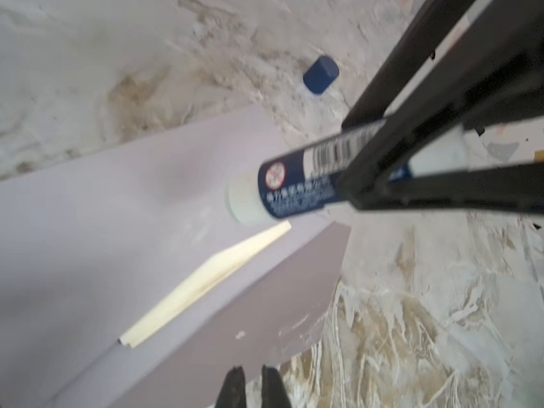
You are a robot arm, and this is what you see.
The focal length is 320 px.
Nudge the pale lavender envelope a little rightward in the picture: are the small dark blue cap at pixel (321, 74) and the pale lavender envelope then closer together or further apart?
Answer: Closer together
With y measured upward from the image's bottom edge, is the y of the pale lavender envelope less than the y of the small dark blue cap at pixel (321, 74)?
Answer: Yes
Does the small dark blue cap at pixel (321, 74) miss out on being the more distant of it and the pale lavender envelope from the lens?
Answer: No
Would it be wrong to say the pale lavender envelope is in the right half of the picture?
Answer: Yes
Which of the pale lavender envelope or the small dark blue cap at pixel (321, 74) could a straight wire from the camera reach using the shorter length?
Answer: The pale lavender envelope
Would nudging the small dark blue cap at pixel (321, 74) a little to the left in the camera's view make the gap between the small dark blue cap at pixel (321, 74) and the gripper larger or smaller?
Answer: Smaller
